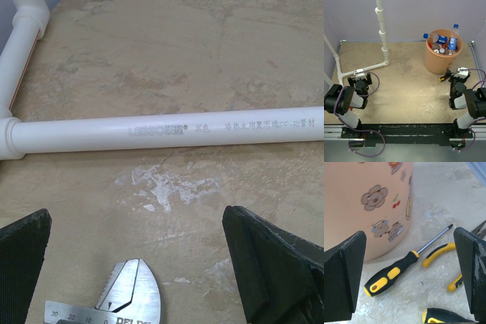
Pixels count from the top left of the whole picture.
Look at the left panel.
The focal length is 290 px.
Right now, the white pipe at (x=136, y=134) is 8 cm from the gripper tips.
